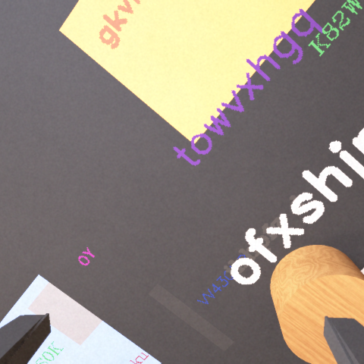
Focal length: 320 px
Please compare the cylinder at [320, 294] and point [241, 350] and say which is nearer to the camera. The cylinder at [320, 294]
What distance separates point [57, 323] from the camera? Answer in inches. About 8 in
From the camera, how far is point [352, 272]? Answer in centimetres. About 15 cm
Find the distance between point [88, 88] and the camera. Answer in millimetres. About 175 mm
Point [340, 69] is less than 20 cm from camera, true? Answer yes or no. Yes
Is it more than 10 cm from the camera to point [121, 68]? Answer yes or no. Yes
